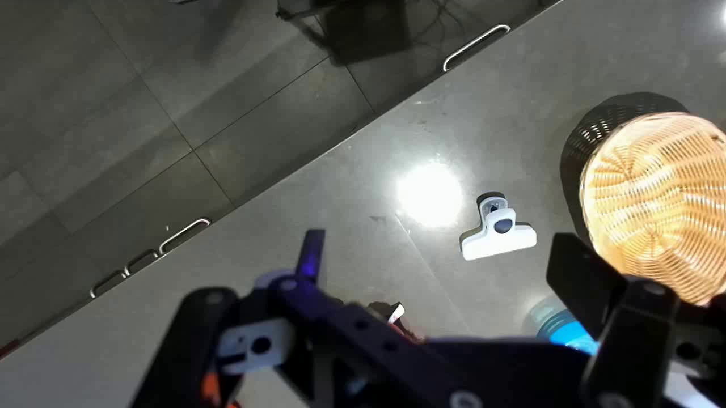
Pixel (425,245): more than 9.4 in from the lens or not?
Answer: Yep
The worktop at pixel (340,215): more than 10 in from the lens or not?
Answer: Yep
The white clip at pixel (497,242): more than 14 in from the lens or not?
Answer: Yep
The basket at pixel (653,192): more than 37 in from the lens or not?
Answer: Nope
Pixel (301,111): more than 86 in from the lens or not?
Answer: Nope
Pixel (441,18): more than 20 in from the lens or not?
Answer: Yep
